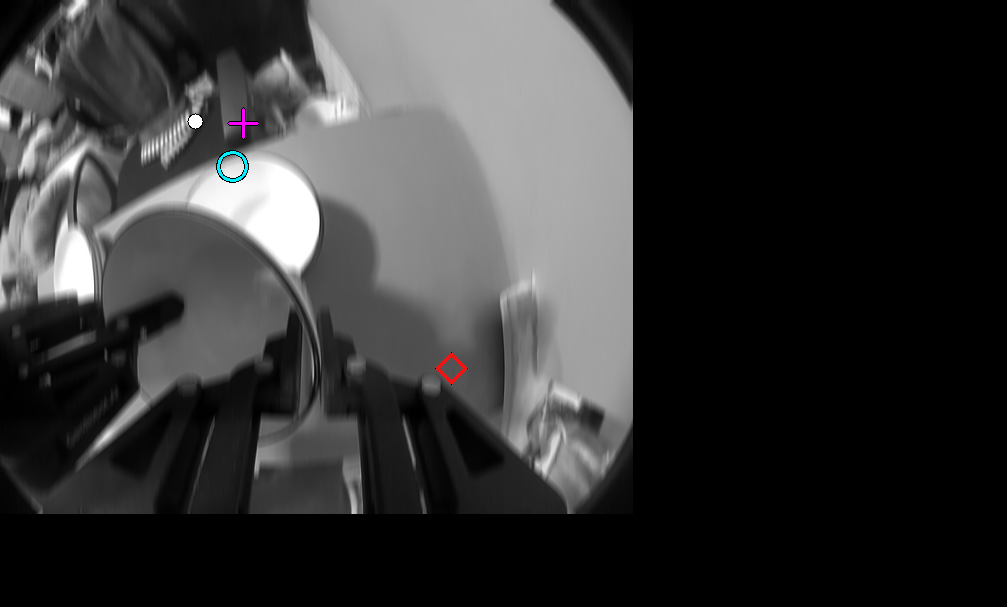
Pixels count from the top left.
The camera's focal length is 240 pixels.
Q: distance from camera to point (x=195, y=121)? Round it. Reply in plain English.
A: About 49 cm from the camera.
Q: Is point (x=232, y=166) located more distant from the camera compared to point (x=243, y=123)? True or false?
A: False.
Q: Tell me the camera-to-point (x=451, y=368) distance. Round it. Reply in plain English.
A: Estimated at 20 cm.
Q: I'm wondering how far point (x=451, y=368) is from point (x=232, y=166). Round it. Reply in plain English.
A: About 27 cm apart.
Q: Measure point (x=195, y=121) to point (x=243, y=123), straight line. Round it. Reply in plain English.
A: I get 28 cm.
